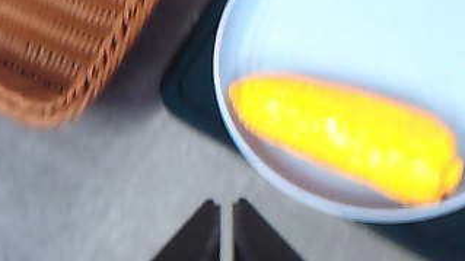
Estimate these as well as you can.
To place the brown wicker basket @ <22, 26> at the orange-yellow corn, the robot would have to move it horizontally to the right in the image.
Along the image's vertical axis, the brown wicker basket @ <22, 26> is displaced from the orange-yellow corn in this direction: up.
